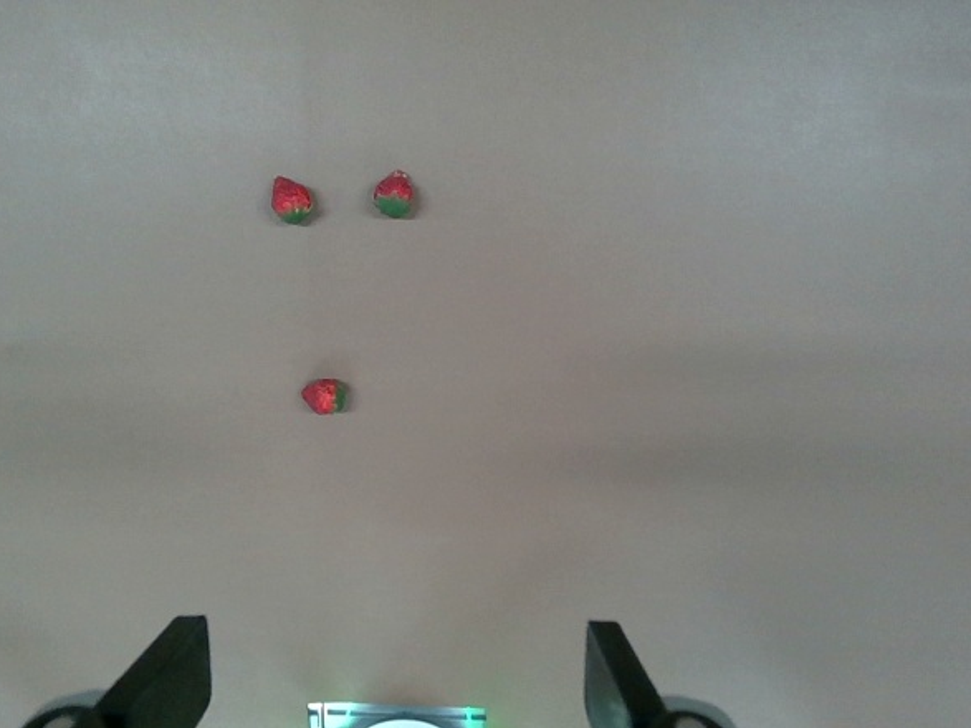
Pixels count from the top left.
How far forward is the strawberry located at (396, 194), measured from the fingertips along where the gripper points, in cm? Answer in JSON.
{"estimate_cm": 37.0}
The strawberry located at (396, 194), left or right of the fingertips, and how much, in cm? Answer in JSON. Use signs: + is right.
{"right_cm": -2.5}
